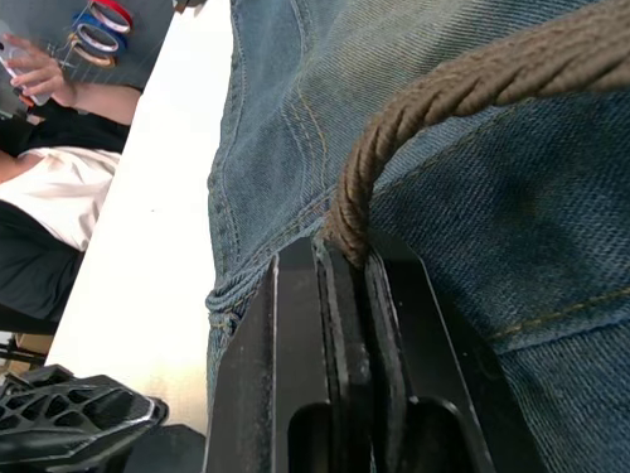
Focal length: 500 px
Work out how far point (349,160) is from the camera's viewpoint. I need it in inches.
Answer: about 2.9 in
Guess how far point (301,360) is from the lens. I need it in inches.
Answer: about 2.4 in
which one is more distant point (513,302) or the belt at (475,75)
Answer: point (513,302)
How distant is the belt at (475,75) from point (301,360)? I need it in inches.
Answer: about 1.7 in
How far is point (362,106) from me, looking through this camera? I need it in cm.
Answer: about 14.2 cm
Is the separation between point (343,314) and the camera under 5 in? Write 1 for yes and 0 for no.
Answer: 1
